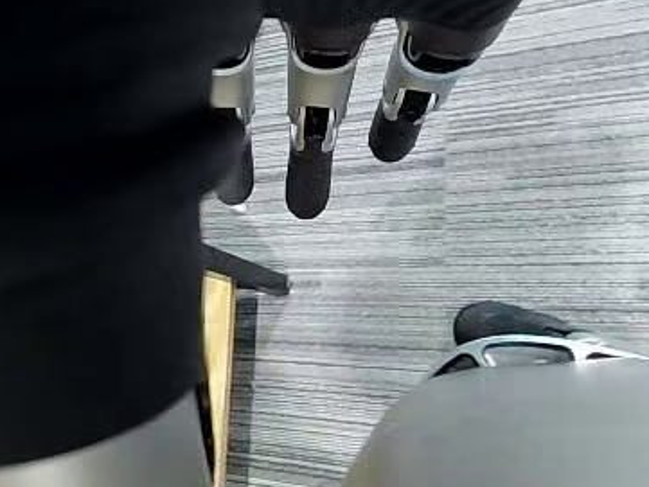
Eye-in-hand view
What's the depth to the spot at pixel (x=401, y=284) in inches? 22.8
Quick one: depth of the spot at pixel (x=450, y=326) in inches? 22.0
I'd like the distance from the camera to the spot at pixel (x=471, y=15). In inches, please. 3.8
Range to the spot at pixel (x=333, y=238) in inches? 24.1
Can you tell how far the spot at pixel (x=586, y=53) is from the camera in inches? 22.2
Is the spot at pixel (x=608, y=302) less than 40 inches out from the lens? yes
